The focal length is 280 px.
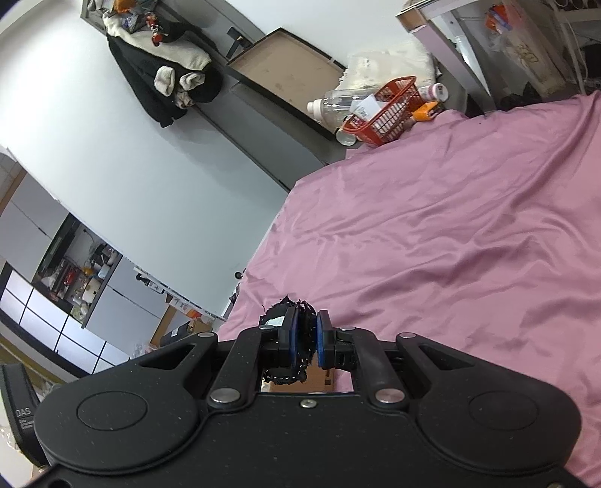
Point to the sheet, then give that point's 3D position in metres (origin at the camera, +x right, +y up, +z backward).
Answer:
(450, 244), at (0.159, 0.003, -0.284)

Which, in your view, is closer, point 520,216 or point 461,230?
point 520,216

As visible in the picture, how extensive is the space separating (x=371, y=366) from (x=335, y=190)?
540mm

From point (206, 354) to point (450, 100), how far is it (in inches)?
26.48

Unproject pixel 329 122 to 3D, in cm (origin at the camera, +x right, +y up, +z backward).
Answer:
(6.2, 36.5, -76.1)

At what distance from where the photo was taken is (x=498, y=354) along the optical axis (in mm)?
194

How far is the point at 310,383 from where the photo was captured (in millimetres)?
279

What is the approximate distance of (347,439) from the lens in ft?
0.143

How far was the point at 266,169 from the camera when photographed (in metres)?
1.733

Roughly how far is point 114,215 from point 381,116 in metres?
1.341

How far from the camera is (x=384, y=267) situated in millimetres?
367

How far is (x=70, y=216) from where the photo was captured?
1.909m

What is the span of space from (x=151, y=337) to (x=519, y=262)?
2.773 metres

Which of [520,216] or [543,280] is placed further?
[520,216]

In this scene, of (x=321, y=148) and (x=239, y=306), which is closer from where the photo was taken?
(x=239, y=306)

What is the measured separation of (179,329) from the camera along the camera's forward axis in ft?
6.255

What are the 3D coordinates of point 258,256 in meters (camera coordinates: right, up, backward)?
(-0.121, -0.024, -0.673)

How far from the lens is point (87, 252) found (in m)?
2.211
